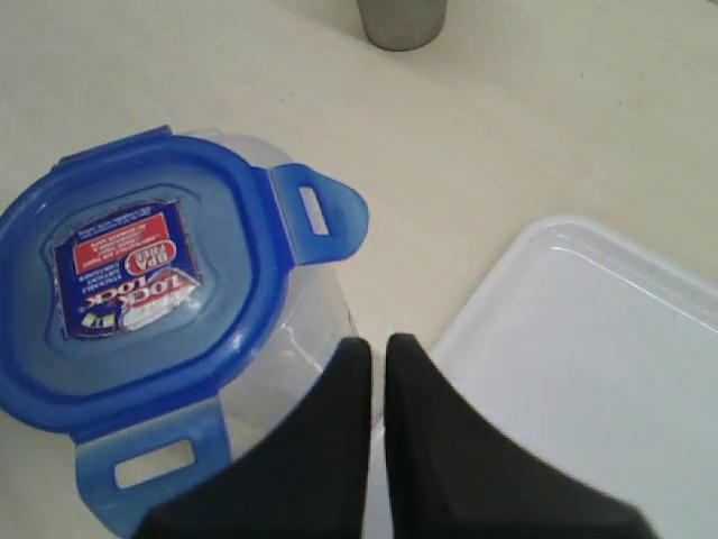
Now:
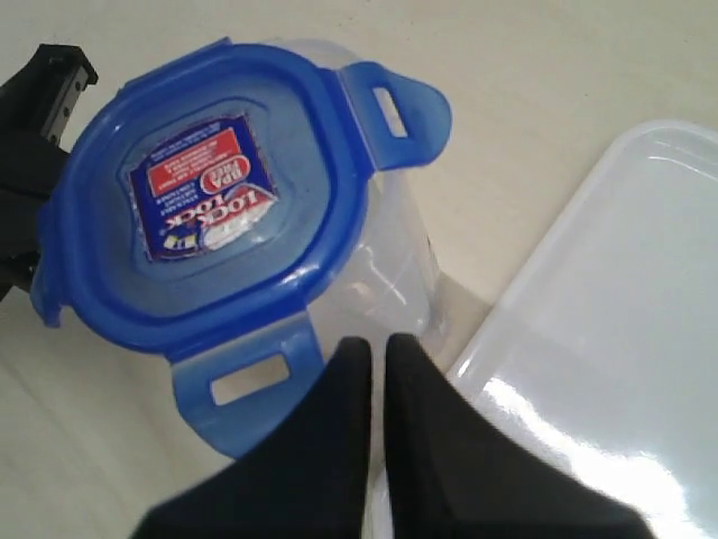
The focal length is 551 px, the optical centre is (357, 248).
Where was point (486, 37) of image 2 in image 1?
[415, 124]
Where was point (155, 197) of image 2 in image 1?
[78, 274]
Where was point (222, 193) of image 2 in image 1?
[146, 275]
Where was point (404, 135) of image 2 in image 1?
[325, 233]
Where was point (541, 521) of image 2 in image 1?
on the gripper
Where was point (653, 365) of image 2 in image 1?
[549, 443]
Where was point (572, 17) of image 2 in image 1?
[492, 115]
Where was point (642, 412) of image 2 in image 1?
hidden
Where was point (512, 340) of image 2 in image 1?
hidden
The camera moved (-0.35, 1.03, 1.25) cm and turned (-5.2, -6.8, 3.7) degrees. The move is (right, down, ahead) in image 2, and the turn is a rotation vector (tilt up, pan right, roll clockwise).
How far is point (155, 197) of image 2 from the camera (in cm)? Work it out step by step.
Match in image 1: (78, 274)
Lens distortion: small
Corrected for the turn = (78, 274) rotated by (5.2, 6.8, -3.7) degrees = (157, 239)
Parallax in y = 239 − 197 = 42 px
Pixels from centre = 239 − 248 = -9 px
Depth = (focal length × move down − pixels from centre × move ahead) / parallax = (551 × 1.03 − (-9) × 1.25) / 42 = (567.53 − (-11.25)) / 42 = 578.78 / 42 = 13.8 cm
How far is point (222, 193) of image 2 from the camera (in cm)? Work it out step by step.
Match in image 1: (146, 275)
Lens distortion: small
Corrected for the turn = (146, 275) rotated by (5.2, 6.8, -3.7) degrees = (219, 236)
Parallax in y = 236 − 193 = 43 px
Pixels from centre = 236 − 248 = -12 px
Depth = (focal length × move down − pixels from centre × move ahead) / parallax = (551 × 1.03 − (-12) × 1.25) / 43 = (567.53 − (-15)) / 43 = 582.53 / 43 = 13.5 cm
